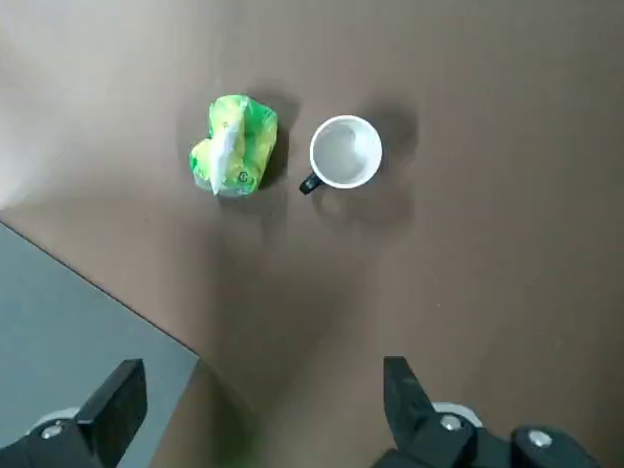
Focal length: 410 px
- how do i move the hand so it points straight at the yellow-green soft tissue packet at (229,160), left/right and up/down
Use a full sentence.
- Pointing the fingers straight at the yellow-green soft tissue packet at (229,160) calls for a shift of 73 millimetres left and 88 millimetres up.
- Distance from the jaw tips to the yellow-green soft tissue packet at (229,160) along the approach axis? Use a full sentence.
- For the fingertips to be even with the yellow-green soft tissue packet at (229,160), the arm must advance 396 millimetres.
